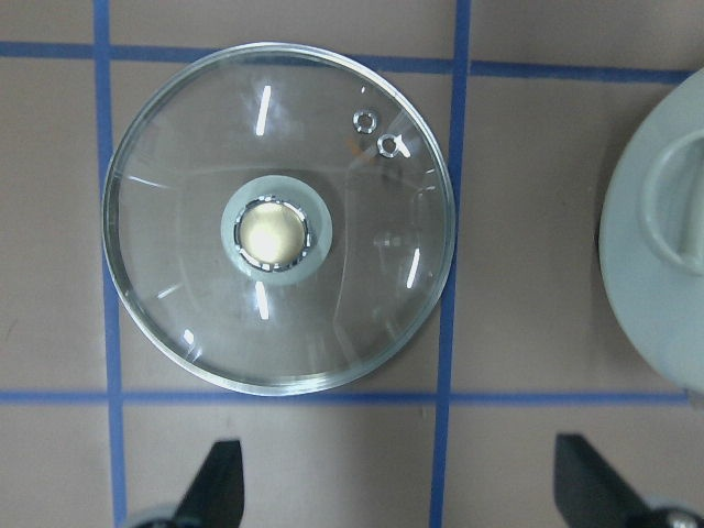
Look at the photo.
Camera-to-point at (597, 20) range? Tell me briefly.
13.7 inches or so.
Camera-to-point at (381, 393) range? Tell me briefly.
14.9 inches or so.
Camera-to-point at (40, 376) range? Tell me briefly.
14.3 inches or so.
